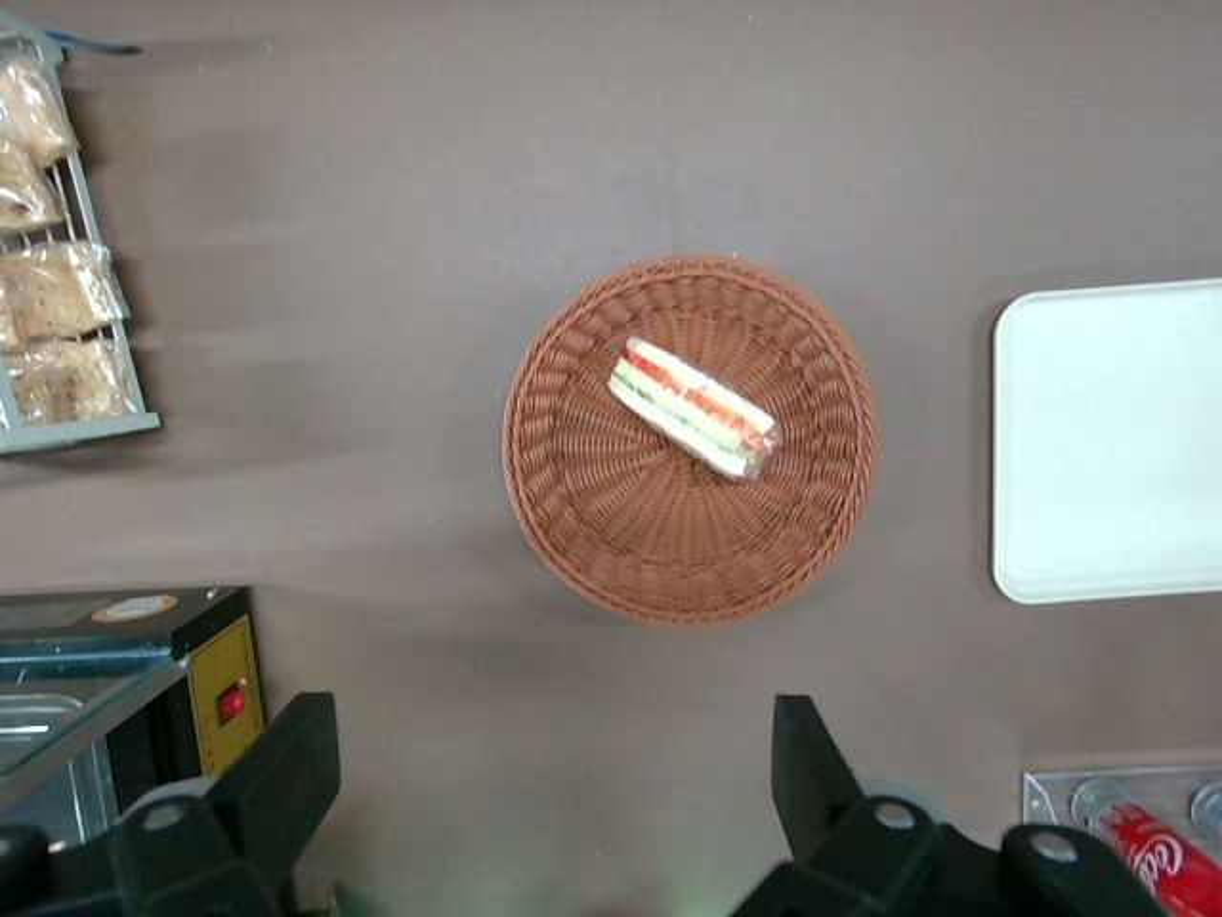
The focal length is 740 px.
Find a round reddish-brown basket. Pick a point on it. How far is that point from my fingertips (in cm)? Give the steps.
Where the fingertips would meet: pixel (561, 705), depth ≈ 16.3 cm
Round reddish-brown basket: pixel (573, 503), depth ≈ 63.0 cm
Forward = object depth − fingertip depth = 63.0 − 16.3 = 46.7 cm
Right of the fingertips ≈ -2.4 cm
Down from the fingertips ≈ -2.3 cm
Distance = √(forward² + right² + down²) = √(46.7² + (-2.4)² + (-2.3)²) = 46.8 cm
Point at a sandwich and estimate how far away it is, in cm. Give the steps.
Location: (694, 407)
Edge pixels: (673, 440), (711, 378)
Span in pixels = √((711 − 673)² + (440 − 378)²) = 73 px
True span ≈ 5.2 cm
Depth = focal length × true span ÷ span in pixels = 740 × 5.2 ÷ 73 = 52.7 cm
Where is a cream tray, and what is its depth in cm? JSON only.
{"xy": [1117, 440], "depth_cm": 62.5}
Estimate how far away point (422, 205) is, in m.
0.608
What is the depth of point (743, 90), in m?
0.589
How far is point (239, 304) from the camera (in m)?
0.624
